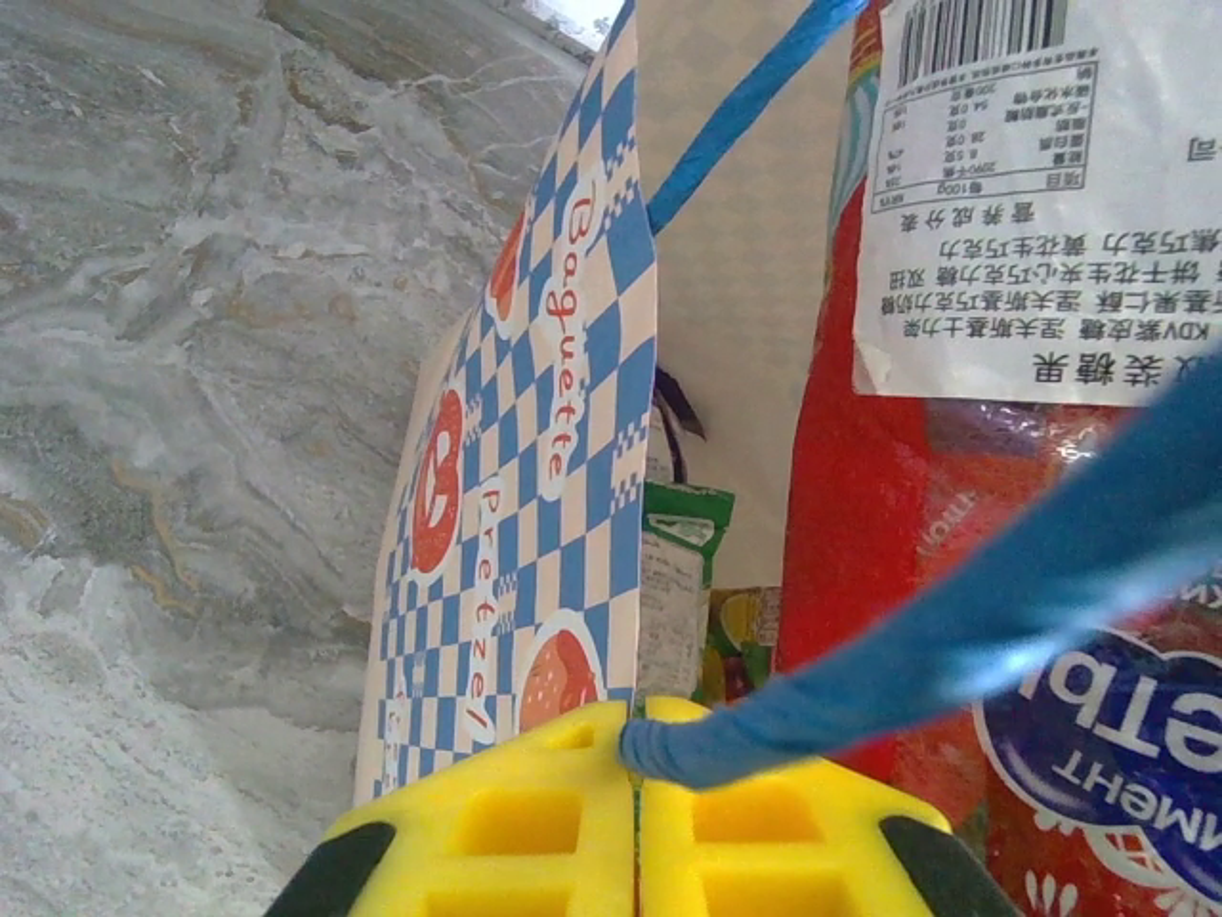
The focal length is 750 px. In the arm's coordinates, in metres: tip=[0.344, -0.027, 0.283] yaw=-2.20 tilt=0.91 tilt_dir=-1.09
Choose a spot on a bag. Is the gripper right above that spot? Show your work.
Bag: pixel (506, 602)
Spot straight below the gripper: (315, 731)
Offset right in the picture: about 0.003 m
Offset up in the picture: about 0.025 m
Picture right, in the arm's axes = (cos(yaw), sin(yaw)) = (cos(-2.20), sin(-2.20)) = (-0.589, -0.808)
Picture up, in the arm's axes = (-sin(yaw), cos(yaw)) = (0.808, -0.589)
Move = offset right * picture right + offset up * picture up = 0.003 * (-0.589, -0.808) + 0.025 * (0.808, -0.589) = (0.018, -0.017) m
Goal = tip + move = (0.344, -0.027) + (0.018, -0.017) = (0.362, -0.044) m
Distance to move = sqrt(0.018^2 + (-0.017)^2) = 0.025 m
Lined up (within 0.02 m)? 0.025 >= 0.02, so no
